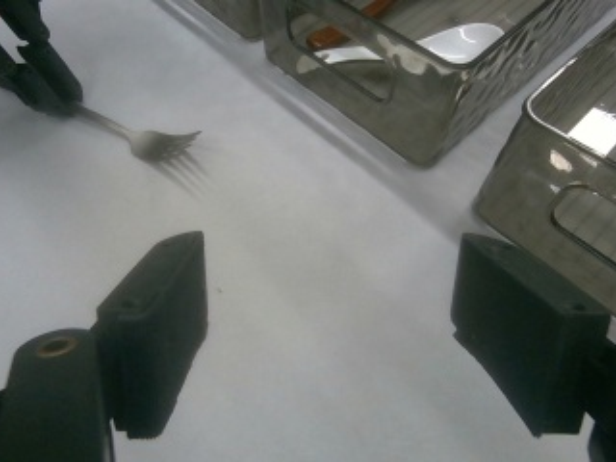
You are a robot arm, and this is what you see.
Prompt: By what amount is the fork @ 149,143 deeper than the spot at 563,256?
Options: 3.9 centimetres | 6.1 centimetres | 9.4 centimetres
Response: 6.1 centimetres

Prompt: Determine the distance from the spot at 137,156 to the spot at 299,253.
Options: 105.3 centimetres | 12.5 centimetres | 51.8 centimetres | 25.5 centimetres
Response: 12.5 centimetres

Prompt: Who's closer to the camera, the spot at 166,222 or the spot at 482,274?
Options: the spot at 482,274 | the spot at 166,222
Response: the spot at 482,274

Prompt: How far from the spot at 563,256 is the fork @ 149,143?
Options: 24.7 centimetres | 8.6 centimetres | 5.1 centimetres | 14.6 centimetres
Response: 24.7 centimetres

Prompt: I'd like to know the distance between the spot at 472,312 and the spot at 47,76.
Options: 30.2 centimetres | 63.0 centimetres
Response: 30.2 centimetres

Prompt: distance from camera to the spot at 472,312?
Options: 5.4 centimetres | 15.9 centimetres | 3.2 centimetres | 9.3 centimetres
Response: 9.3 centimetres

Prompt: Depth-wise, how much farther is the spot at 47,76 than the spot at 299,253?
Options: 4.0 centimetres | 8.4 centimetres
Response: 4.0 centimetres

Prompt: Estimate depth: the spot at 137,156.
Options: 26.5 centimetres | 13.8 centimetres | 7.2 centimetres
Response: 26.5 centimetres

